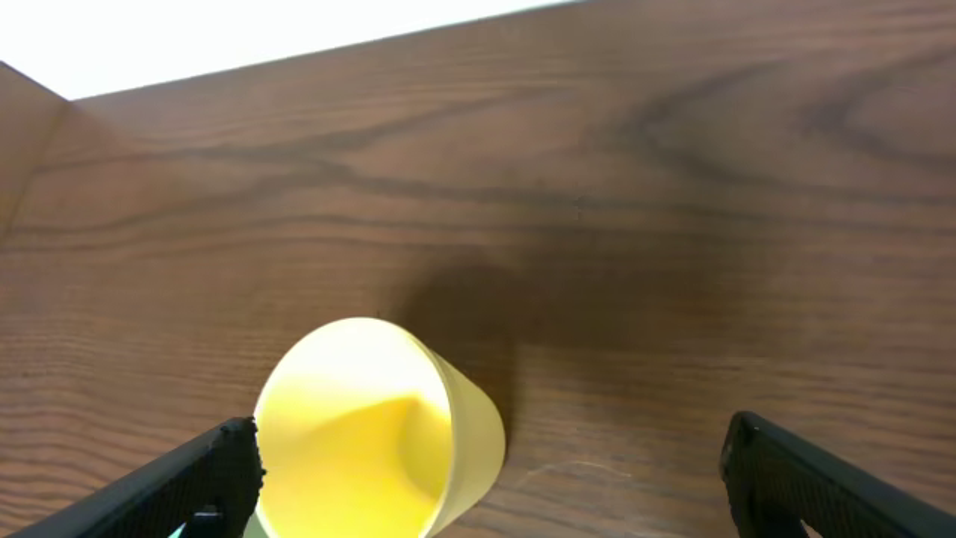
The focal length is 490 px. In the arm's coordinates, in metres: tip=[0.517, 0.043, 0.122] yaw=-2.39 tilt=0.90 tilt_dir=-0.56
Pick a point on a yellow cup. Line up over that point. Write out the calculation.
Yellow cup: at (366, 434)
Spot straight below the gripper: (571, 461)
Offset right in the image ≈ -0.080 m
Offset up in the image ≈ 0.009 m
Image right, in the arm's axes = (cos(yaw), sin(yaw)) = (cos(-2.39), sin(-2.39)) = (-0.731, -0.683)
Image up, in the arm's axes = (-sin(yaw), cos(yaw)) = (0.683, -0.731)
Move = offset right × image right + offset up × image up = -0.080 × (-0.731, -0.683) + 0.009 × (0.683, -0.731) = (0.065, 0.048) m
Target = tip + move = (0.517, 0.043) + (0.065, 0.048) = (0.582, 0.091) m
Length of the move = √(0.065² + 0.048²) = 0.081 m
Already lined up (within 0.02 m)? 0.081 ≥ 0.02, so no
